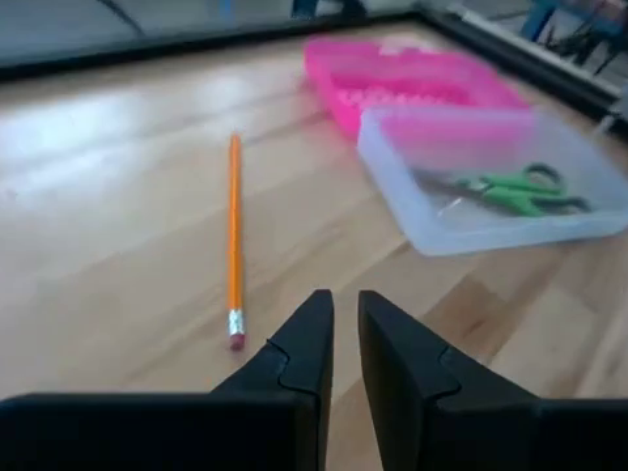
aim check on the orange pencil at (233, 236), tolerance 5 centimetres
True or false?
false

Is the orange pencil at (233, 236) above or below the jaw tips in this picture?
above

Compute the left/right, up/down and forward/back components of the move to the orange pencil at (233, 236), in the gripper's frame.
5.7 centimetres left; 3.0 centimetres down; 14.2 centimetres forward

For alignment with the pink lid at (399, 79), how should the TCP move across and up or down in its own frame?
8.7 centimetres right; 6.2 centimetres up

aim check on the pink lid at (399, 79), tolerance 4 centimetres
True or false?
false

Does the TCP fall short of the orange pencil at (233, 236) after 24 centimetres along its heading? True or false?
false

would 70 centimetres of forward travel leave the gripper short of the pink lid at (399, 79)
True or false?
false

